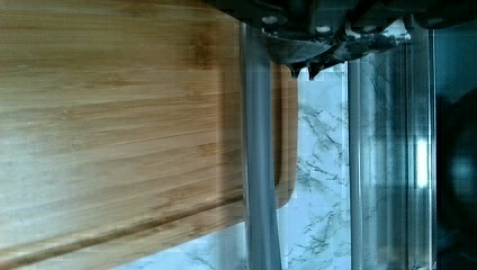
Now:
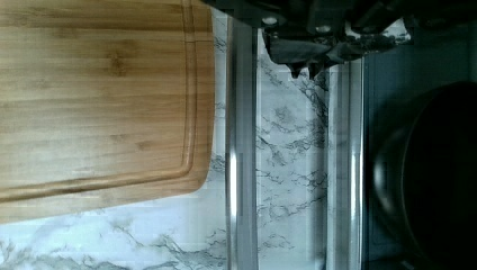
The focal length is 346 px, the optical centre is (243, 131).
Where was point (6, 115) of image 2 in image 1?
[72, 126]
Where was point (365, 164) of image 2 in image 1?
[434, 159]
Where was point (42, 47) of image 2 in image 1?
[114, 29]
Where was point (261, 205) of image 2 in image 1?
[330, 212]
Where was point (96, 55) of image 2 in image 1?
[178, 41]
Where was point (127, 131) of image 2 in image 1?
[216, 138]
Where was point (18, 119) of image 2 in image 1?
[89, 131]
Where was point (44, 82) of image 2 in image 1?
[119, 78]
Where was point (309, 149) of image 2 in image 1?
[370, 145]
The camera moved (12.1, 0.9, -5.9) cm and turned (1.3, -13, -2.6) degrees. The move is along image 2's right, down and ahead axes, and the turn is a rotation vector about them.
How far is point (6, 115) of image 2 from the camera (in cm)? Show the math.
In image 1: (72, 126)
Lens distortion: small
Corrected for the turn = (72, 126) rotated by (-1.3, 13, 2.6) degrees = (161, 129)
Parallax in x = 161 - 6 = 155 px
Pixels from centre = 161 - 243 = -82 px
Depth = (focal length * move right - pixels from centre * move ahead) / parallax = (346 * 12.1 - (-82) * (-5.9)) / 155 = (4186.6 - 483.8) / 155 = 3702.8 / 155 = 23.9 cm
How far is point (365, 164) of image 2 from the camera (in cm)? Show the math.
In image 1: (434, 159)
Lens distortion: small
Corrected for the turn = (434, 159) rotated by (-1.3, 13, 2.6) degrees = (552, 185)
Parallax in x = 552 - 365 = 187 px
Pixels from centre = 552 - 243 = 309 px
Depth = (focal length * move right - pixels from centre * move ahead) / parallax = (346 * 12.1 - 309 * (-5.9)) / 187 = (4186.6 - (-1823.1)) / 187 = 6009.7 / 187 = 32.1 cm
